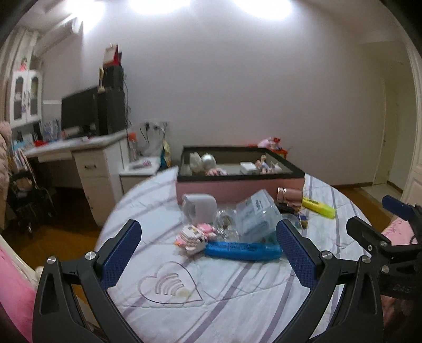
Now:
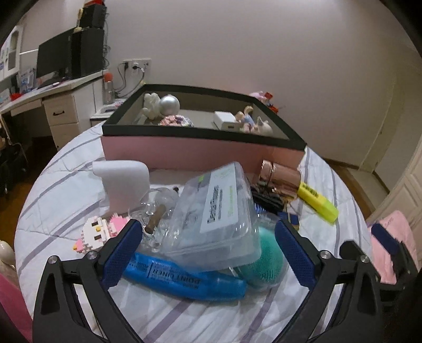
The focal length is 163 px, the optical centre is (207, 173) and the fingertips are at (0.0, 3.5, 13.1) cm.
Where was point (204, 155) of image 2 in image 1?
[242, 190]
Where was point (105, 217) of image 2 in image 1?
[193, 225]
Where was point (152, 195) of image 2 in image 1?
[218, 213]
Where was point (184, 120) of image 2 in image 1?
[222, 171]
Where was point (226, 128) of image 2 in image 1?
[250, 173]
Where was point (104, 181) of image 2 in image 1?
[193, 206]
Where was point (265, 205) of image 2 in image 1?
[284, 212]
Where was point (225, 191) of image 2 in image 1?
[261, 201]
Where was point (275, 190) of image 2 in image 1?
[288, 204]
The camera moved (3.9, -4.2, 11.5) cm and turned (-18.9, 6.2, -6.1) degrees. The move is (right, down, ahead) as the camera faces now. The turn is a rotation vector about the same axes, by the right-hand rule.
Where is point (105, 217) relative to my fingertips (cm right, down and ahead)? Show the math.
In image 1: (193, 225)
Lens distortion: too large to triangulate
Estimated depth: about 12.0 cm
Right of the camera: about -9.0 cm
Down from the camera: about 3.9 cm
Offset = (right, down, depth) - fingertips = (-9.0, 3.9, 12.0) - (0.0, 3.5, 13.1) = (-9.0, 0.4, -1.1) cm
Between the fingers? no
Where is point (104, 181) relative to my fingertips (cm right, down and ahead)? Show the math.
In image 1: (193, 206)
Lens distortion: too large to triangulate
Estimated depth: about 11.6 cm
Right of the camera: about -8.5 cm
Down from the camera: about 0.7 cm
Offset = (right, down, depth) - fingertips = (-8.5, 0.7, 11.6) - (0.0, 3.5, 13.1) = (-8.5, -2.8, -1.5) cm
Between the fingers? no
